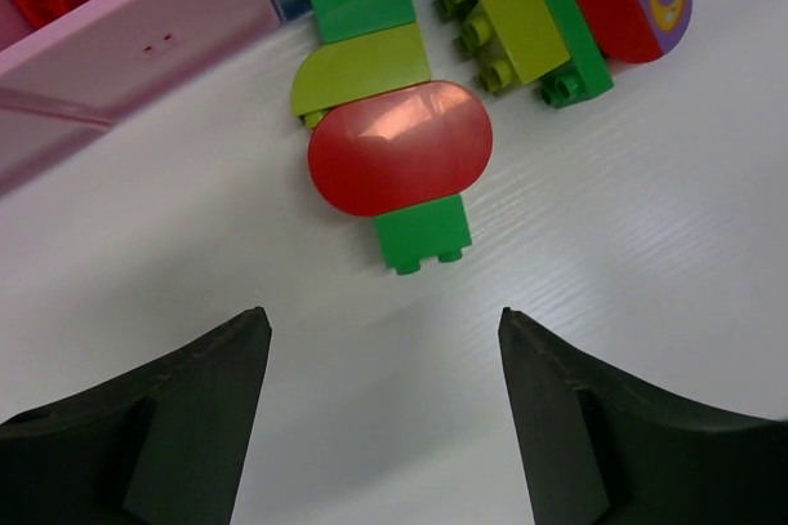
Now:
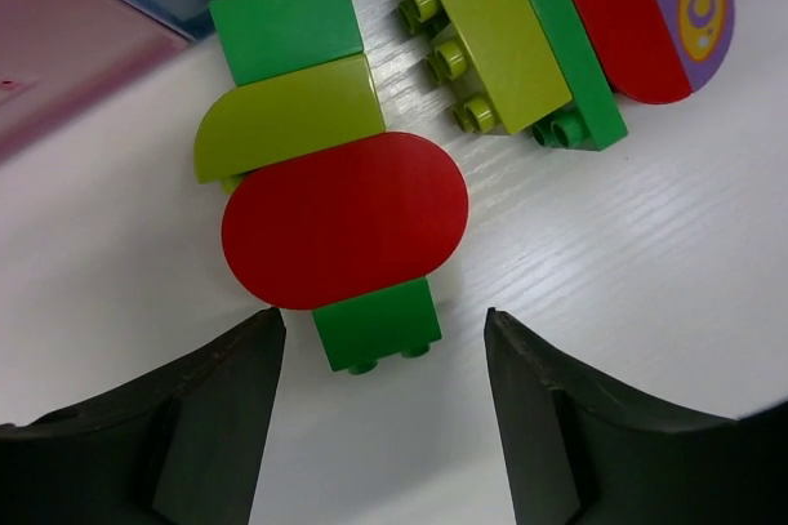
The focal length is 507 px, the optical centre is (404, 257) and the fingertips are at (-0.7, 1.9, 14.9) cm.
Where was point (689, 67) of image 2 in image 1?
[659, 35]
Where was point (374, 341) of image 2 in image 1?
[419, 244]
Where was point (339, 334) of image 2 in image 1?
[394, 237]
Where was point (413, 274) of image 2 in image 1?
[451, 189]
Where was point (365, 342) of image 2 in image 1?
[412, 245]
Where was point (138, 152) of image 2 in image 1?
[239, 105]
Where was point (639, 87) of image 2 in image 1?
[621, 50]
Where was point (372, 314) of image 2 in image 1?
[419, 221]
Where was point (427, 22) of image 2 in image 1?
[461, 4]
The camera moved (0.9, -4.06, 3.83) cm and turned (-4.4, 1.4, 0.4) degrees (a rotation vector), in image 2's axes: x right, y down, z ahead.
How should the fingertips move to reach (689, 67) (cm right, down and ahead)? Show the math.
In image 1: (659, 35)
Lens distortion: small
Corrected for the turn = (659, 35) rotated by (4.4, -1.4, -0.4) degrees = (651, -12)
Shift in y = -12 - 67 = -79 px
Pixels from centre = -12 - 257 = -269 px
Depth = (focal length × move down - pixels from centre × move ahead) / shift = (507 × (-4.06) - (-269) × 3.83) / (-79) = (-2058.42 - (-1030.27)) / (-79) = -1028.15 / (-79) = 13.0 cm
Right of the camera = (x - centre x) × depth / focal length = (689 - 404) × 13.0 / 507 = 7.3 cm
Down from the camera = (y - centre y) × depth / focal length = (67 - 257) × 13.0 / 507 = -4.9 cm
From the fingertips = (right, down, depth) - fingertips = (7.3, -4.9, 13.0) - (-0.7, 1.9, 14.9) = (8.0, -6.8, -1.9) cm
Would the fingertips close on that exact spot? no
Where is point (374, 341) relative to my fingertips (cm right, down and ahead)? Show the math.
In image 1: (419, 244)
Lens distortion: small
Corrected for the turn = (419, 244) rotated by (4.4, -1.4, -0.4) degrees = (406, 205)
Shift in y = 205 - 341 = -136 px
Pixels from centre = 205 - 257 = -52 px
Depth = (focal length × move down - pixels from centre × move ahead) / shift = (507 × (-4.06) - (-52) × 3.83) / (-136) = (-2058.42 - (-199.16)) / (-136) = -1859.26 / (-136) = 13.7 cm
Right of the camera = (x - centre x) × depth / focal length = (374 - 404) × 13.7 / 507 = -0.8 cm
Down from the camera = (y - centre y) × depth / focal length = (341 - 257) × 13.7 / 507 = 2.3 cm
From the fingertips = (right, down, depth) - fingertips = (-0.8, 2.3, 13.7) - (-0.7, 1.9, 14.9) = (-0.1, 0.4, -1.2) cm
Would the fingertips close on that exact spot? yes
